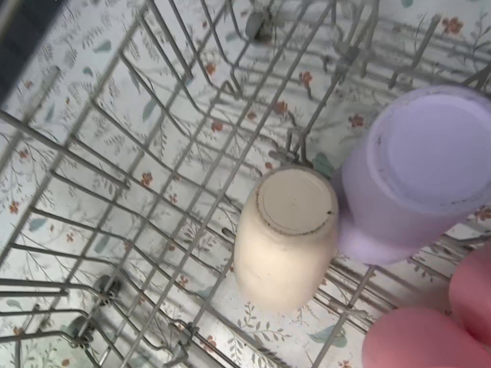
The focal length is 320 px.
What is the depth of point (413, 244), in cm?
19.2
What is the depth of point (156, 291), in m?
0.370
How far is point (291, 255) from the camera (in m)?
0.195
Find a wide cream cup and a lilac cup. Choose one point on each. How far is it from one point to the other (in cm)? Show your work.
Wide cream cup: at (286, 233), depth ~ 18.9 cm
Lilac cup: at (428, 167), depth ~ 15.1 cm
Gap across the image ~ 6.4 cm
Depth gap = 18.9 - 15.1 = 3.8 cm
Straight-line distance = sqrt(gap across the image**2 + depth gap**2) = sqrt(6.4**2 + 3.8**2) = 7.4 cm
